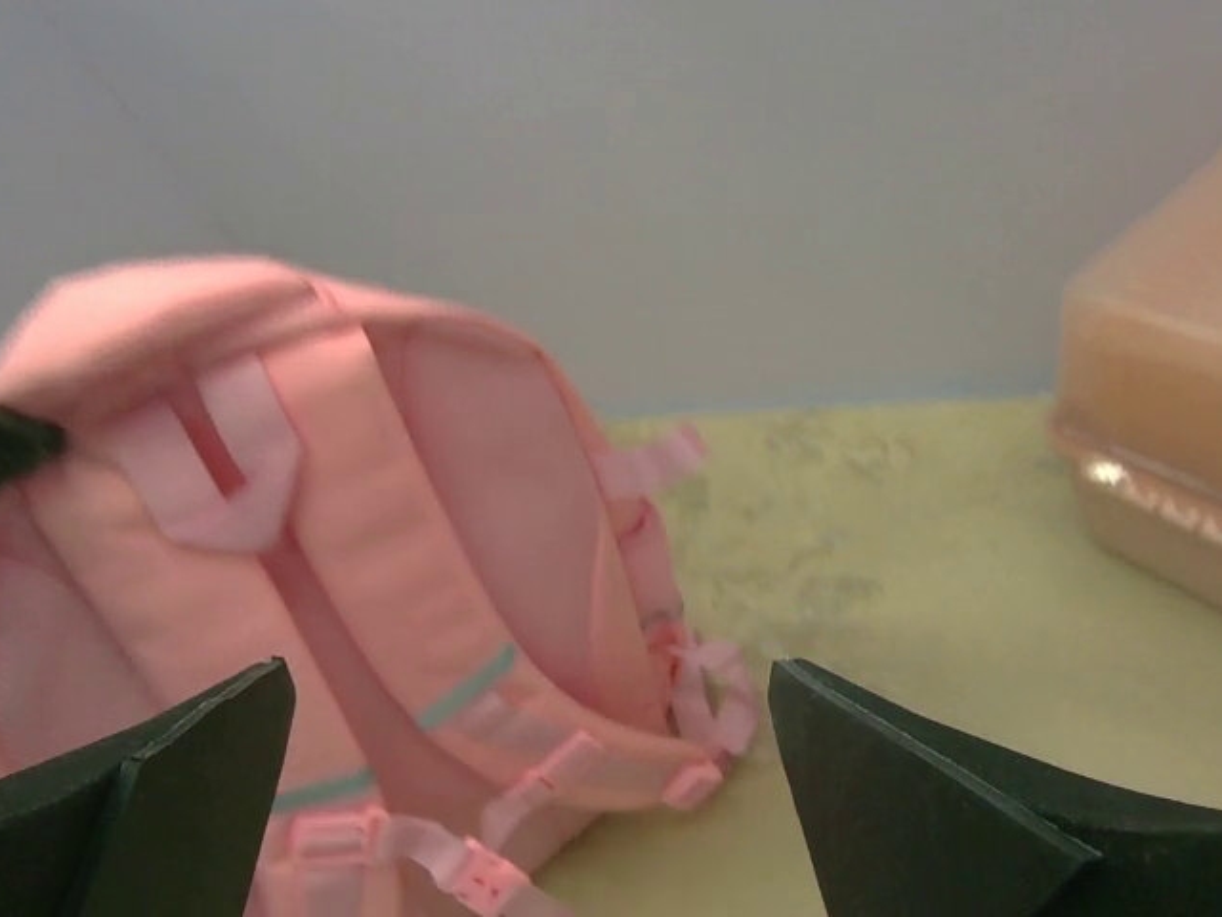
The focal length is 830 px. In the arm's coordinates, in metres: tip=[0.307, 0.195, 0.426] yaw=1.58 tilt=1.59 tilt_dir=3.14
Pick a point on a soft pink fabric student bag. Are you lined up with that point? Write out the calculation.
Soft pink fabric student bag: at (340, 497)
Spot straight below the gripper: below the image
Error right in the image ≈ -0.112 m
Error up in the image ≈ 0.154 m
Image right, in the arm's axes = (cos(yaw), sin(yaw)) = (cos(1.58), sin(1.58)) = (-0.009, 1.000)
Image up, in the arm's axes = (-sin(yaw), cos(yaw)) = (-1.000, -0.009)
Move = error right × image right + error up × image up = -0.112 × (-0.009, 1.000) + 0.154 × (-1.000, -0.009) = (-0.153, -0.113) m
New position = tip + move = (0.307, 0.195) + (-0.153, -0.113) = (0.154, 0.082) m
Distance to move = √((-0.153)² + (-0.113)²) = 0.190 m
Lined up (within 0.02 m)? 0.190 ≥ 0.02, so no
